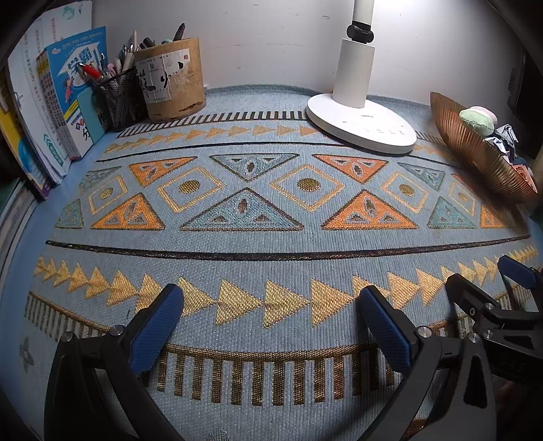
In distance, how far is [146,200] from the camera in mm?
158

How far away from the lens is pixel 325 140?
0.689ft

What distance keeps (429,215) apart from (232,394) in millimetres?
202

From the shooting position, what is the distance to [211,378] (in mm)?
84

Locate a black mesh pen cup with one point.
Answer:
(119, 95)

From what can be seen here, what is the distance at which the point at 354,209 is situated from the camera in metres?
0.152

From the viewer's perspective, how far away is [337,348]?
9.4 centimetres

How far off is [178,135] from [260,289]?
21.3 cm

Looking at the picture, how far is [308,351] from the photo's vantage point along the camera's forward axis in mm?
94

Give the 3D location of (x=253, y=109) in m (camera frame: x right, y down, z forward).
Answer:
(-0.022, -0.163, 0.259)

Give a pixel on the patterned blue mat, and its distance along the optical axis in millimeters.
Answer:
(272, 237), 137 millimeters

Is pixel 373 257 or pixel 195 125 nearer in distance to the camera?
pixel 373 257

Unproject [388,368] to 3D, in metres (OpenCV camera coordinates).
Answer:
(0.068, 0.081, 0.083)

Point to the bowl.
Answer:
(475, 153)

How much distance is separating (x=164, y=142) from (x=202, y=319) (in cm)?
20.8

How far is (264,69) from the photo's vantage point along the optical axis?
0.880 feet

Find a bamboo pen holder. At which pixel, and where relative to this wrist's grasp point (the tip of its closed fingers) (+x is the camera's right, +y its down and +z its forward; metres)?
[173,81], offset (-0.125, -0.225, 0.074)

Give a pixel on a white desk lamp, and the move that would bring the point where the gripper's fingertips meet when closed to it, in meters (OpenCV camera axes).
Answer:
(360, 119), offset (0.114, -0.169, 0.087)

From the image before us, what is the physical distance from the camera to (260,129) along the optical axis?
8.77 inches

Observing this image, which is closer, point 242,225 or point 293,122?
point 242,225

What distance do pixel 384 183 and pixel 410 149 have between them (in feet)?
0.288

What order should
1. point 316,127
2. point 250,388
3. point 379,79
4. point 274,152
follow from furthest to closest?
point 379,79
point 316,127
point 274,152
point 250,388
